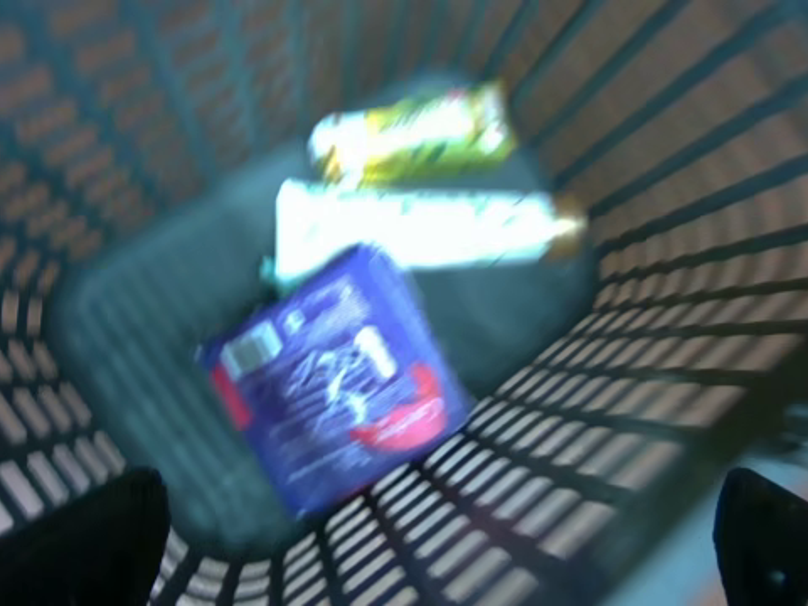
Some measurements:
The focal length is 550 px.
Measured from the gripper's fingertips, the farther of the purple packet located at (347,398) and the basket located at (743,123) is the basket.
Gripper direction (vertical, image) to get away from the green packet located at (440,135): down.
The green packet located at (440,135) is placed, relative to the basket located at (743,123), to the left in this shot.
